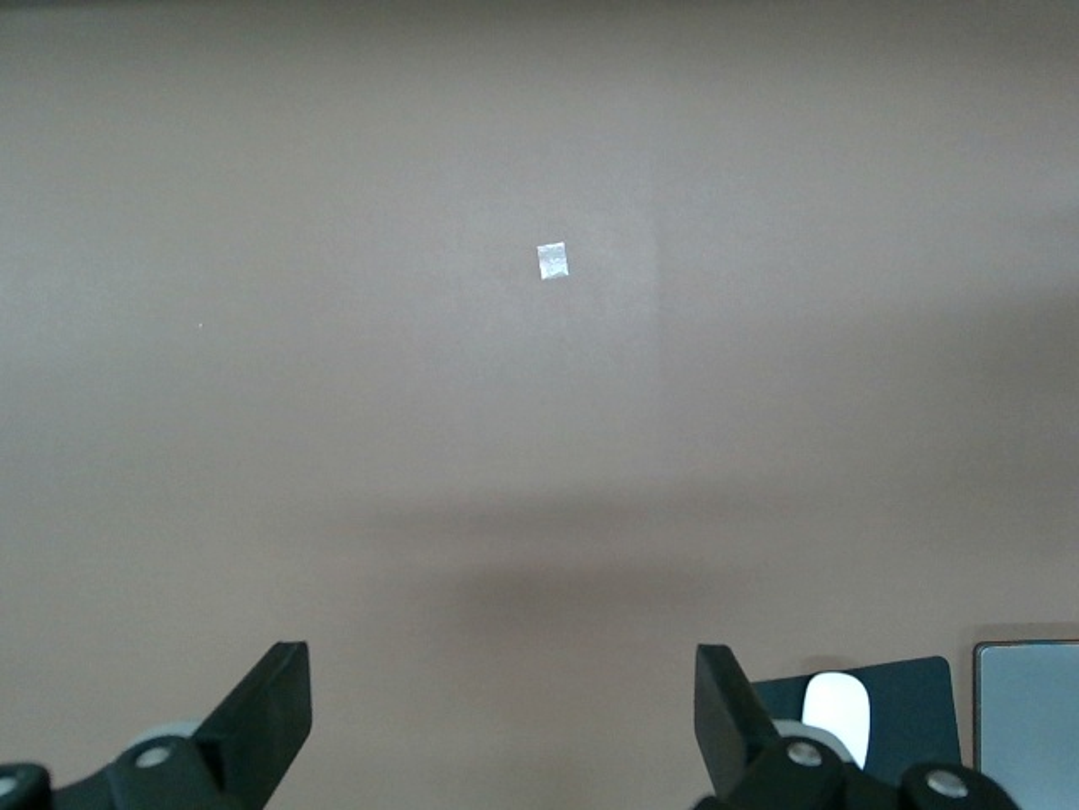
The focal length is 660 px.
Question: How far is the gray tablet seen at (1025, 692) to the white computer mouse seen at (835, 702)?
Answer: about 6.8 inches

